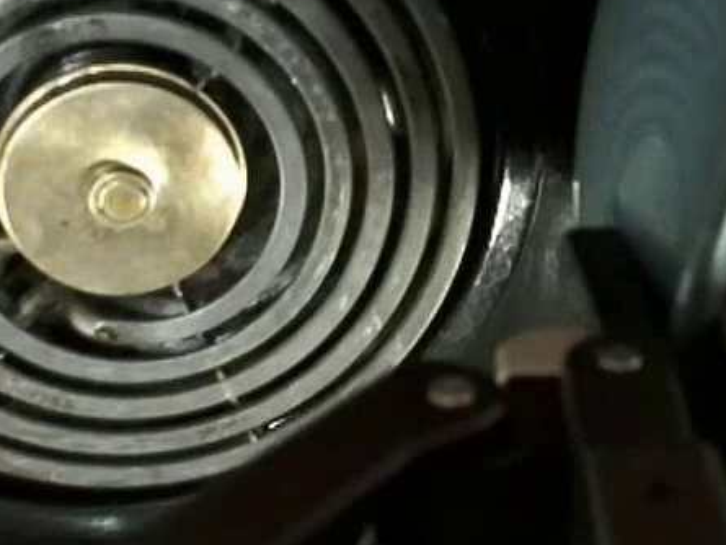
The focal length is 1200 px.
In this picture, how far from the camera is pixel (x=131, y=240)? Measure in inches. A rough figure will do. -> 12 in
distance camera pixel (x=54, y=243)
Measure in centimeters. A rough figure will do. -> 31 cm
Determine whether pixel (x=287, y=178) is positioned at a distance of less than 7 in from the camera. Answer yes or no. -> No
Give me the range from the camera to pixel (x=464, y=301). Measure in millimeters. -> 351 mm
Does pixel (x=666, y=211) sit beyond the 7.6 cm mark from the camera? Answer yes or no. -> Yes
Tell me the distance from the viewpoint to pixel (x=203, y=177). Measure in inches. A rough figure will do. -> 12 in
